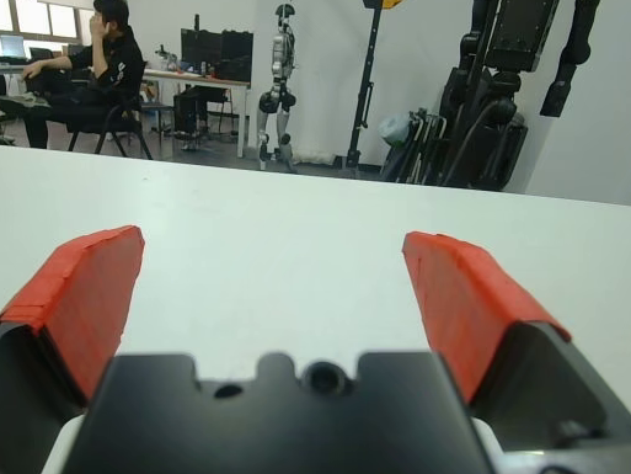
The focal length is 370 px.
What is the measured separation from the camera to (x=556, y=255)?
0.468 m

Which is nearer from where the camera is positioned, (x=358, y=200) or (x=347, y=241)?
(x=347, y=241)

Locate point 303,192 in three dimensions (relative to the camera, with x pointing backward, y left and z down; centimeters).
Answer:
(-55.9, 1.9, -6.5)

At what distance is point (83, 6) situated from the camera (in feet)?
14.843

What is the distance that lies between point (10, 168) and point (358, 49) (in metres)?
3.527

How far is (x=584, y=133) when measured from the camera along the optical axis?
2.330m

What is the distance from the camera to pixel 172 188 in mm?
489

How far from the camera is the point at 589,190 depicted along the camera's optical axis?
94.24 inches

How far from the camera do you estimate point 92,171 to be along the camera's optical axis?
50.6 cm

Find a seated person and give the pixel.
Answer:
(102,60)

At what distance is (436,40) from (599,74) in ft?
5.047

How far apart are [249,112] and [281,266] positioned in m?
3.548

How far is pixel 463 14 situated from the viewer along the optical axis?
3.365 meters

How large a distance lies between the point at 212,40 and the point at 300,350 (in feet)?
13.824

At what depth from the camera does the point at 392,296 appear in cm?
32.1

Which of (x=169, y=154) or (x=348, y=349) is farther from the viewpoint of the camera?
(x=169, y=154)

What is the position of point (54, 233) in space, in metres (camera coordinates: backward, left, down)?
(-0.328, 0.247, -0.005)

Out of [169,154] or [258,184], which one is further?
[169,154]
